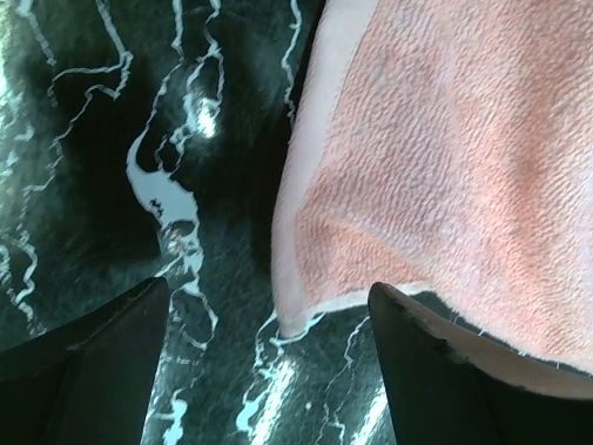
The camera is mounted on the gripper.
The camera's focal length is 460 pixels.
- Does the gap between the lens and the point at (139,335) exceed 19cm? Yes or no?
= no
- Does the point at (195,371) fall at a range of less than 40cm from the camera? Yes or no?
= yes
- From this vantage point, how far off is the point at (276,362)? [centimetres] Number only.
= 20.0
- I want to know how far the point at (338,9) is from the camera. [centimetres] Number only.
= 14.0
